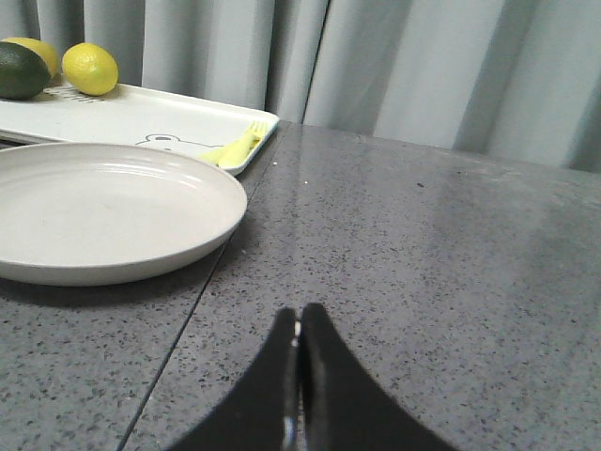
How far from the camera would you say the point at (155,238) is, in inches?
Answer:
12.0 in
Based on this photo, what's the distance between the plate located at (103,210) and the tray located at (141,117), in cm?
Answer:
27.0 cm
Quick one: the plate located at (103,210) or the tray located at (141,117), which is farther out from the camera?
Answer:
The tray
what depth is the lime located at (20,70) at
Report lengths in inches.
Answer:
21.1 in
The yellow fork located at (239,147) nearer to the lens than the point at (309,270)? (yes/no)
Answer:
No
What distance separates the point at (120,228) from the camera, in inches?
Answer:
12.3 in
